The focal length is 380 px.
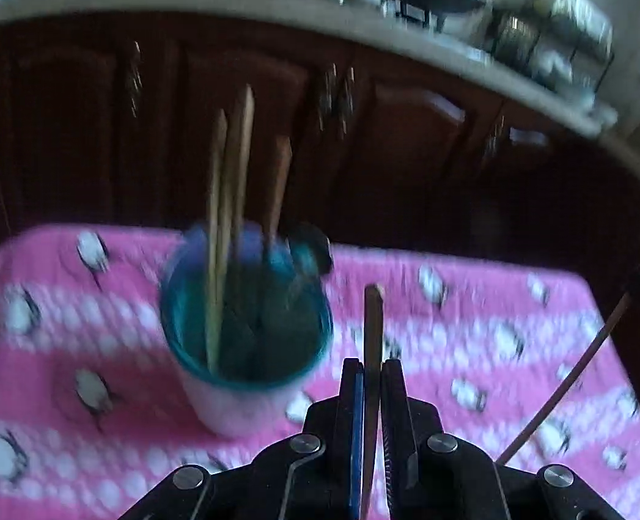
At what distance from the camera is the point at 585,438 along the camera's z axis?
347 millimetres

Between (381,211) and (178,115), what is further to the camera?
(381,211)

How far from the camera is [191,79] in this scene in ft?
2.11

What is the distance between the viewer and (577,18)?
0.89 meters

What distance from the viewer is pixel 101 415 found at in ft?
0.85

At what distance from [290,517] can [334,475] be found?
14 millimetres

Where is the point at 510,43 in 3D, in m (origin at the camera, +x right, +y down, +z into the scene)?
(0.669, -0.821, 1.093)

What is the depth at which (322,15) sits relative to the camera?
0.59 metres

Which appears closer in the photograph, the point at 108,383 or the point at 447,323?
the point at 108,383

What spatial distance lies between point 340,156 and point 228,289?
618 mm

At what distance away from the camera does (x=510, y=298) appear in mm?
464

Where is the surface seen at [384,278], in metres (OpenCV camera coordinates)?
(0.072, 0.020, 0.418)

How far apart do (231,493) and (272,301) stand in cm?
22.7

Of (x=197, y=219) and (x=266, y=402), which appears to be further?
(x=197, y=219)

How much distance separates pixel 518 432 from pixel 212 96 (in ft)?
2.47

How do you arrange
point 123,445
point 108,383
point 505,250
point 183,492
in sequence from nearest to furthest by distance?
point 183,492 → point 123,445 → point 108,383 → point 505,250

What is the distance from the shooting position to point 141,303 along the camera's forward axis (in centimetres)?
33.5

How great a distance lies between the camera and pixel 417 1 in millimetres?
772

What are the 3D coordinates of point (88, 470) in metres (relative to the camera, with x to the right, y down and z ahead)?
(-0.191, 0.160, 0.223)

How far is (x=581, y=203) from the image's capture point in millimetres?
922

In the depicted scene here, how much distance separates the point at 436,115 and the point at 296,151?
0.33 meters

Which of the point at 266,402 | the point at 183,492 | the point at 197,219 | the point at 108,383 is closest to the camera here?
the point at 183,492

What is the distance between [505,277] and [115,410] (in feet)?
1.60
